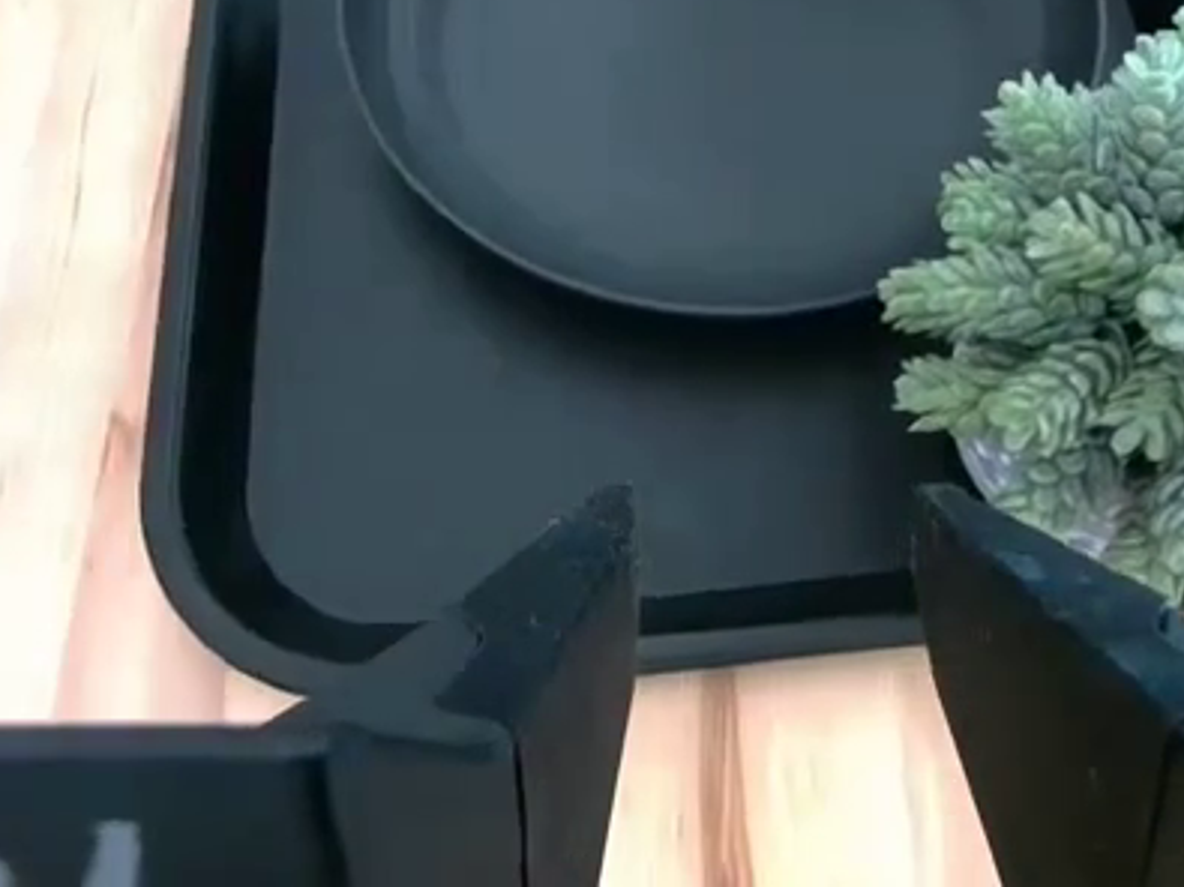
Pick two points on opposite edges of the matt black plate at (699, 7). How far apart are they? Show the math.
Actual size ≈ 24.1 cm
Opposite edges: (352, 62), (1101, 62)
Size in pixels = 1101 - 352 = 749 px
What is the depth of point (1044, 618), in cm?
7.7
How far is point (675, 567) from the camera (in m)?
0.278
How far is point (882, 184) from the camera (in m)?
0.324
